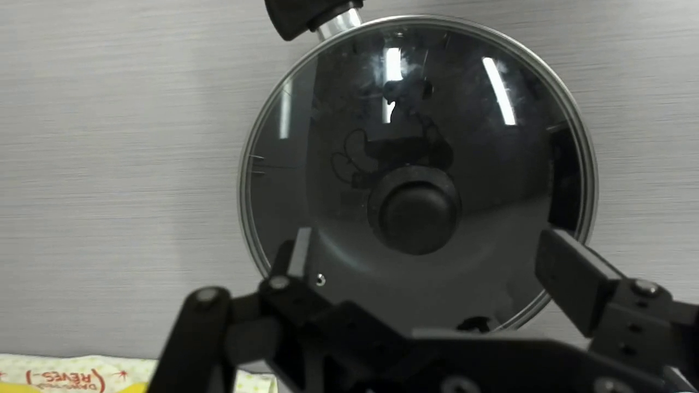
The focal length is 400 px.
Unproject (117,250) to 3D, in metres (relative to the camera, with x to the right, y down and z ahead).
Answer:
(-0.258, 0.058, 0.442)

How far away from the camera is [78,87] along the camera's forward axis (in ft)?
1.324

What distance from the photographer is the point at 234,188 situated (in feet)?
1.348

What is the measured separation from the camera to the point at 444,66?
0.273 metres

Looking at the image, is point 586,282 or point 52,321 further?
point 52,321

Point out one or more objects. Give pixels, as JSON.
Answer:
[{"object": "round see-through lid", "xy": [491, 164]}]

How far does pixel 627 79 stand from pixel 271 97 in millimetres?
308

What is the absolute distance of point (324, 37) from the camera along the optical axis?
10.87 inches

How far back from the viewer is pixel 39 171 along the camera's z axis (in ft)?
1.411

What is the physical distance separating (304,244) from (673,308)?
0.365ft

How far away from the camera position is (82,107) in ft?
1.339

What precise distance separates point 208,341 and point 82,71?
0.419 metres

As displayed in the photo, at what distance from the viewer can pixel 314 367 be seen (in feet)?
0.319

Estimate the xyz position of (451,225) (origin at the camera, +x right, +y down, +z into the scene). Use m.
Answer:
(0.060, 0.017, 0.241)

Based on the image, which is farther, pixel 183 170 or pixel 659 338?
pixel 183 170

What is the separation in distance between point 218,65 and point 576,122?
31.0 centimetres

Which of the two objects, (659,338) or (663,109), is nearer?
(659,338)

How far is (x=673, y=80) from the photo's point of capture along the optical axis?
0.347 metres
